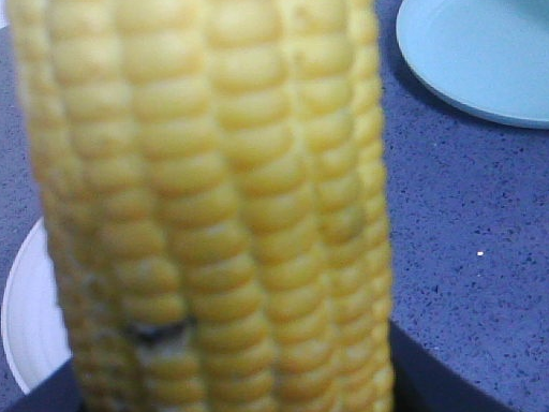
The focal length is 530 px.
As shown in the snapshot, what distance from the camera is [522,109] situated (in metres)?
0.369

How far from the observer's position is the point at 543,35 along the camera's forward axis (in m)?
0.405

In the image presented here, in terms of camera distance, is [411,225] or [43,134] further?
[411,225]

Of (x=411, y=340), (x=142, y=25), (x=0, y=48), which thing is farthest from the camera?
(x=0, y=48)

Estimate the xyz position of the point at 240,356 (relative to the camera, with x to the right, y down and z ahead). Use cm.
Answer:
(-0.4, 1.9, 6.7)

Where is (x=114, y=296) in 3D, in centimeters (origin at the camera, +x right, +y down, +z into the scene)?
(-2.0, 1.1, 6.5)

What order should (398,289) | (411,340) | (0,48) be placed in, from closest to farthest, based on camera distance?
(411,340), (398,289), (0,48)

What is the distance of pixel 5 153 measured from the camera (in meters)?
0.436

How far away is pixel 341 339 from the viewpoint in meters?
0.073

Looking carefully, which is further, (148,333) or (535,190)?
(535,190)

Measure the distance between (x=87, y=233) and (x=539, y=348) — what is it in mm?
285

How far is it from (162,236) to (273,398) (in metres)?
0.027

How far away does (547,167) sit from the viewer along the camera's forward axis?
0.345 meters

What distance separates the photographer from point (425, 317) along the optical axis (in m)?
0.305

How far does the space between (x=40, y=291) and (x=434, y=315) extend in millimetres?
245

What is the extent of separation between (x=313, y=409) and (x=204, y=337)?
0.018 meters

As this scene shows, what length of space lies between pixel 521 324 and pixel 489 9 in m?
0.257

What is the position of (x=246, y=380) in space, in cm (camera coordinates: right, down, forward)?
(-0.4, 2.2, 6.8)

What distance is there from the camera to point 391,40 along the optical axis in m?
0.435

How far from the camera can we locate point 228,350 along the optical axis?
0.067 meters

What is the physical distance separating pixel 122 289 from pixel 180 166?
17mm

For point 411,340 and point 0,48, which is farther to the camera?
point 0,48

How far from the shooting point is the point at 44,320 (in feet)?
1.084
